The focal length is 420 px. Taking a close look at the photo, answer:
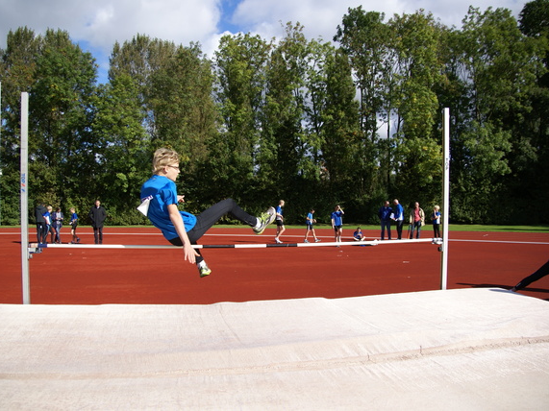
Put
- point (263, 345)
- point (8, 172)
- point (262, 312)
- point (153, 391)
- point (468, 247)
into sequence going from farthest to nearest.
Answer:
point (8, 172) > point (468, 247) > point (262, 312) > point (263, 345) > point (153, 391)

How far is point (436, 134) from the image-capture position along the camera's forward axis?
1381 inches

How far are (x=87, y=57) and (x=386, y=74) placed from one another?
1030 inches

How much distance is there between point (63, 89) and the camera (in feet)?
113

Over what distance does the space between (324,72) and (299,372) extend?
111 feet

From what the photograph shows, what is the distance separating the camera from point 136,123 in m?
32.7

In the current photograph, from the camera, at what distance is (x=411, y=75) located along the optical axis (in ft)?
109

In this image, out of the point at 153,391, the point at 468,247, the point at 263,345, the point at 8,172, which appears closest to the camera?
the point at 153,391

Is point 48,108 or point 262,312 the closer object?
point 262,312

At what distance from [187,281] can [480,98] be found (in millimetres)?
34078

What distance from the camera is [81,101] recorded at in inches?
1392

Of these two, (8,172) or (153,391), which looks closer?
(153,391)

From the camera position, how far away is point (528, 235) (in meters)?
21.1

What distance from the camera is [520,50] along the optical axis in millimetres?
33695

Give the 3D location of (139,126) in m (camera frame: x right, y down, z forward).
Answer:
(-10.72, -6.32, 32.86)

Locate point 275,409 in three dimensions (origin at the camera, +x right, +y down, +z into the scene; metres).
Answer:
(0.01, 1.49, 3.04)

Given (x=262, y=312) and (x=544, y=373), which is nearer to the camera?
(x=544, y=373)

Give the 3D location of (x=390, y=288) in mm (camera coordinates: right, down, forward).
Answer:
(2366, 1693, 8516)

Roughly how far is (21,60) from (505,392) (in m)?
50.5

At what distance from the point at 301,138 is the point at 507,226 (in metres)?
16.6

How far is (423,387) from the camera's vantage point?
348 centimetres

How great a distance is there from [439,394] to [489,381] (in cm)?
58

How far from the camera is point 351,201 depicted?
3390 centimetres
